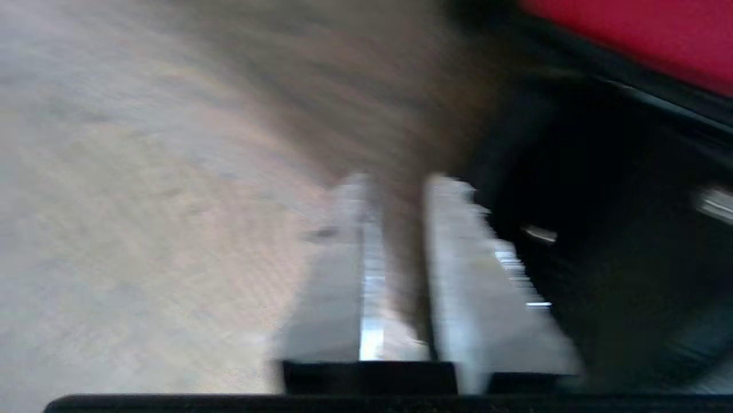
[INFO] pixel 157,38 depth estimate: 191 millimeters
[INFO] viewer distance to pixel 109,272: 276 millimeters
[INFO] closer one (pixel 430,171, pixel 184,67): pixel 184,67
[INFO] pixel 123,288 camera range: 285 millimeters
